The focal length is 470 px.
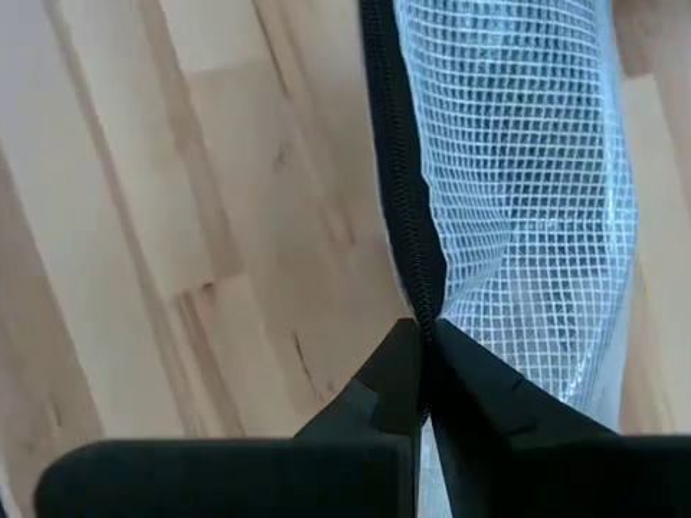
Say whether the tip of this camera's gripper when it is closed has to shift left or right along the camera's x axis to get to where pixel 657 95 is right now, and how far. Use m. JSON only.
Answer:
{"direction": "right", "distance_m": 0.174}

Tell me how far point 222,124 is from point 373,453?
0.765 ft

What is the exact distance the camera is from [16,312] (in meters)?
0.233

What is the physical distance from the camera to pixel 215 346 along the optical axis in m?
0.244

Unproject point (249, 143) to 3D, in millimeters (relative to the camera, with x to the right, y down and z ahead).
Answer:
(-48, -59, 245)

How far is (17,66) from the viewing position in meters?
0.231

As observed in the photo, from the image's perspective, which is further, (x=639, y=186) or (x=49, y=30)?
(x=639, y=186)

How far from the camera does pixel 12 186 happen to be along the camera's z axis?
23.2cm

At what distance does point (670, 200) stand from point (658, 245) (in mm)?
29

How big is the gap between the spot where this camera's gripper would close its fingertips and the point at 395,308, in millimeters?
148

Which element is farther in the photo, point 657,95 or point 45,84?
point 657,95

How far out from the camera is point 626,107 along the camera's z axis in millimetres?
270

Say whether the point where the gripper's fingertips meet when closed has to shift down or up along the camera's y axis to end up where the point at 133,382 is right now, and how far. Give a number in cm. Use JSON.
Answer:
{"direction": "down", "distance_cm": 4.2}

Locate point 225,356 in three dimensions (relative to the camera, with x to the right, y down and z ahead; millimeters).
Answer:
(-61, 50, 245)

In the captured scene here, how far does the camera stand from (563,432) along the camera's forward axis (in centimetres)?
5.7

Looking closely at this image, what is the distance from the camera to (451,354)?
8.2 cm

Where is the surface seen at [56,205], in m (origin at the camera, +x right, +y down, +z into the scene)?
(-0.138, -0.026, 0.234)

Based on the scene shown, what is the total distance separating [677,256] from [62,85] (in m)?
0.356

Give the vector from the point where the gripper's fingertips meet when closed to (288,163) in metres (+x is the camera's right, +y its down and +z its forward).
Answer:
(-0.048, -0.069, 0.139)

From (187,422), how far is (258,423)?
0.115ft

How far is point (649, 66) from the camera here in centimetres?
27.2

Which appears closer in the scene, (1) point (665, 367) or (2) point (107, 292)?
(2) point (107, 292)

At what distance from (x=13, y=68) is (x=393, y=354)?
0.805 feet

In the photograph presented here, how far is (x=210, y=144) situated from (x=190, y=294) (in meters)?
0.076

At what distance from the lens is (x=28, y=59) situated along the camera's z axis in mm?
232

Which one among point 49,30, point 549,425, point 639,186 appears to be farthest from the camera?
point 639,186

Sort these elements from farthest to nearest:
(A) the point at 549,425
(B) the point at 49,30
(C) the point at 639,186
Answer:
(C) the point at 639,186, (B) the point at 49,30, (A) the point at 549,425
